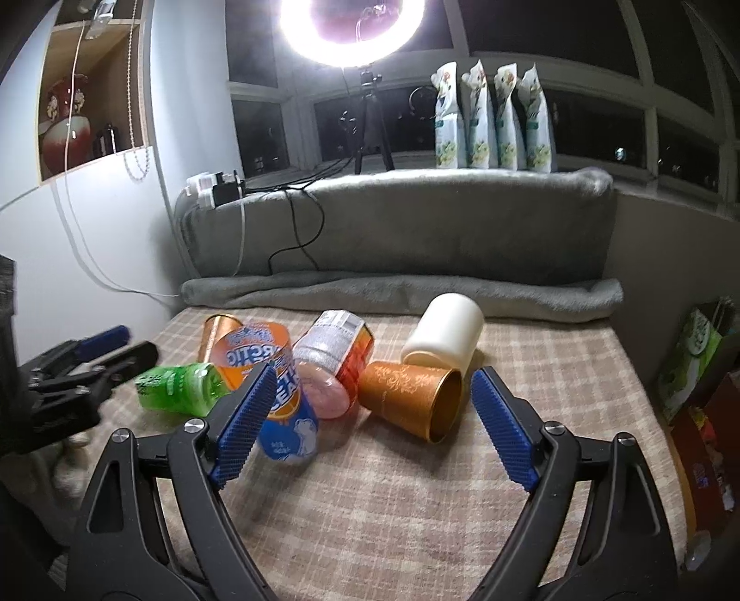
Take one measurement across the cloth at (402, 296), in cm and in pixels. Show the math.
Physical size ≈ 5.7 cm
Edges: (402, 314), (403, 275)
Size in pixels = √((403 - 402)² + (314 - 275)²) = 39 px
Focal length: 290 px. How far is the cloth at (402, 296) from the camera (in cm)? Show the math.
Distance from the camera = focal length × physical size / size in pixels = 290 × 5.7 / 39 = 42.4 cm
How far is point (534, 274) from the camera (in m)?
0.38
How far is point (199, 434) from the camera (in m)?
0.07
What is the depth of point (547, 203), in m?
0.33
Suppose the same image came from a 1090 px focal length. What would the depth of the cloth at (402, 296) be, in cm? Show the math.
Distance from the camera = focal length × physical size / size in pixels = 1090 × 5.7 / 39 = 159.3 cm
